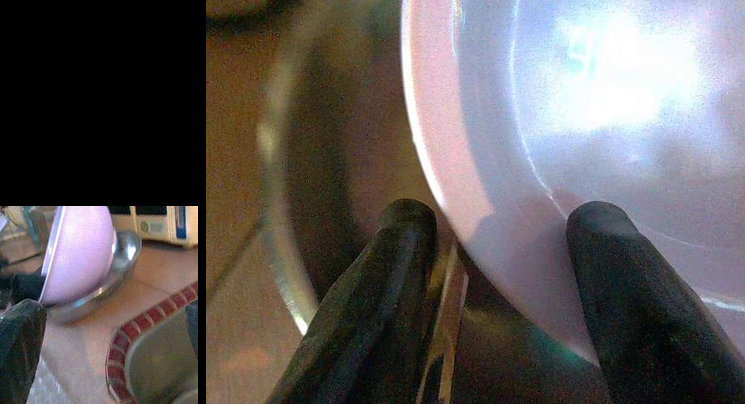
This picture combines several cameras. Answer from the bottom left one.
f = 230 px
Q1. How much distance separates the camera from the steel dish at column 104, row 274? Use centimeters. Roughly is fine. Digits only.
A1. 24

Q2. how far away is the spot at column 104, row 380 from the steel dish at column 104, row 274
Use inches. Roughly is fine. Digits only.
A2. 4

